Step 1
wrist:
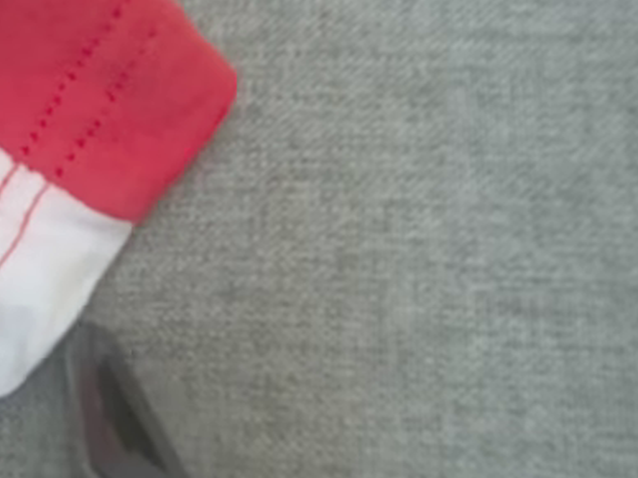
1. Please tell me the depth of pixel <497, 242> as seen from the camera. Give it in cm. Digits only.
10.9
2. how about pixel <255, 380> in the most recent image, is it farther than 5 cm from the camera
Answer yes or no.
Yes.
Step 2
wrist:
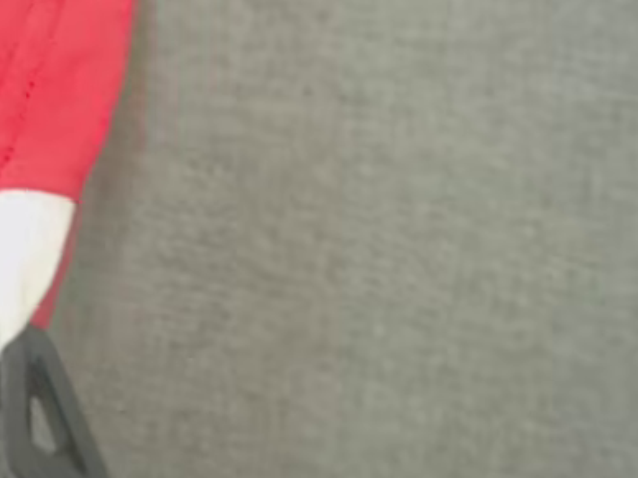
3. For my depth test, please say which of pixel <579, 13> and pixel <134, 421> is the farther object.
pixel <579, 13>
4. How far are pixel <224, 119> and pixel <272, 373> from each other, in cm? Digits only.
5.7
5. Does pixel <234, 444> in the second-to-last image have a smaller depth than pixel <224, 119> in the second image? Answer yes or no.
Yes.
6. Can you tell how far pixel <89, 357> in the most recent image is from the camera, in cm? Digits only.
16.3
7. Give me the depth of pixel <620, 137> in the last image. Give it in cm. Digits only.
20.2
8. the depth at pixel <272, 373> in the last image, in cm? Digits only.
17.0
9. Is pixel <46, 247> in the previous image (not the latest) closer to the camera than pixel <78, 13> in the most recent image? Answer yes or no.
Yes.
